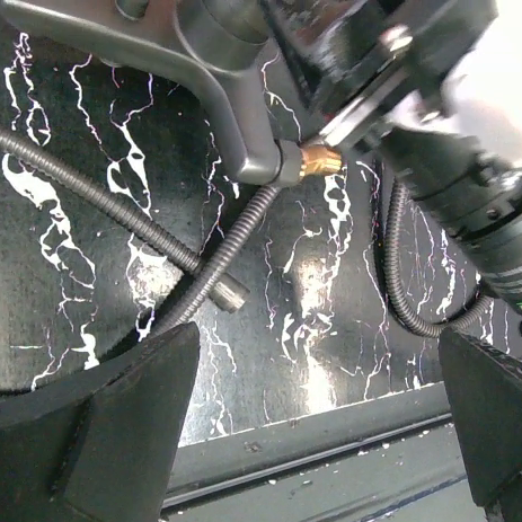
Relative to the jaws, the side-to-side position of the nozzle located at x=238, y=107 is 44 millimeters to the left.
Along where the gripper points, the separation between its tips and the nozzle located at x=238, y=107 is 135 millimeters.
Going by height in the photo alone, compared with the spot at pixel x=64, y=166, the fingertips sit lower.
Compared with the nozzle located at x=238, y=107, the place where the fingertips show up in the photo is lower.
